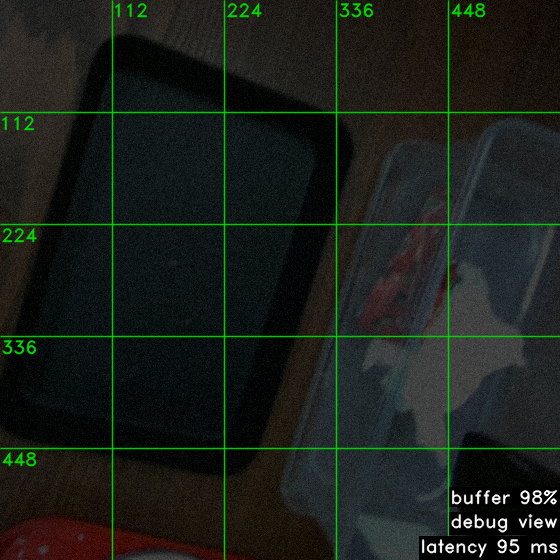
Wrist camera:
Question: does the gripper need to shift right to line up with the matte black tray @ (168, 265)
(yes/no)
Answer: No.

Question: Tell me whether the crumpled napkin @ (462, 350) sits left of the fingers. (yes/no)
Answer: No.

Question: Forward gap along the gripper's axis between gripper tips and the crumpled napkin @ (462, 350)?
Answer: 10.9 inches.

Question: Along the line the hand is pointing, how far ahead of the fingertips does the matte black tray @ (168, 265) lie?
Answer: 10.8 inches.

